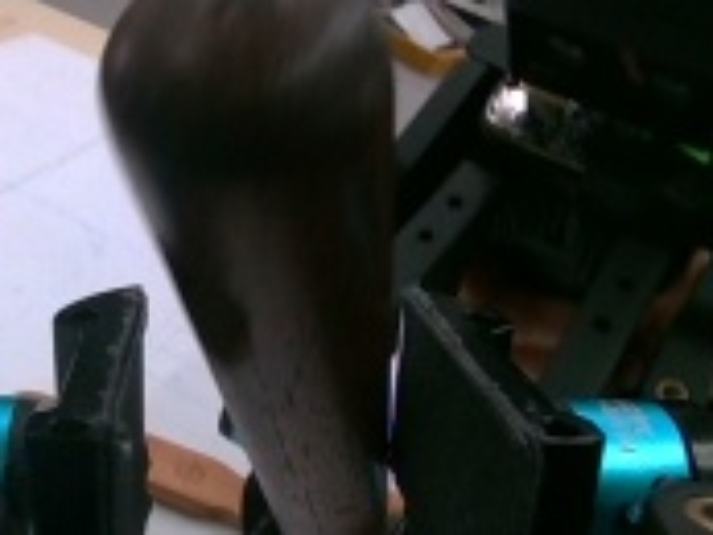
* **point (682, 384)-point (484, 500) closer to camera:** Point (484, 500).
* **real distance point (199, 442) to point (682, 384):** 231 mm.
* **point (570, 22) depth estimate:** 161 mm.
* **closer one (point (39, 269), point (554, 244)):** Point (554, 244).
